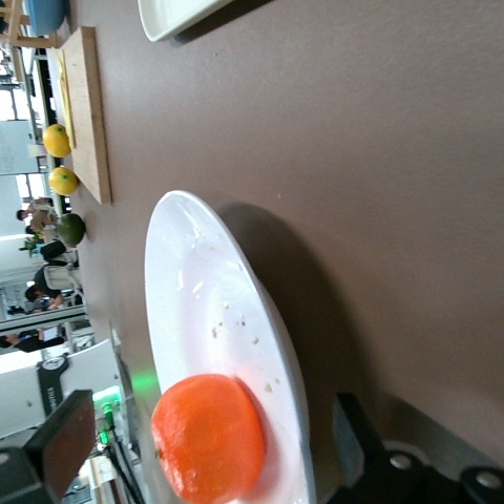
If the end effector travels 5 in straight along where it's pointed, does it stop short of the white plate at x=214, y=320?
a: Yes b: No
b
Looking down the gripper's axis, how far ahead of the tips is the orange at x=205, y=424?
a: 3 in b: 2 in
b
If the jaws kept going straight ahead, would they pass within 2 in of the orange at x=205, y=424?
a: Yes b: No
a
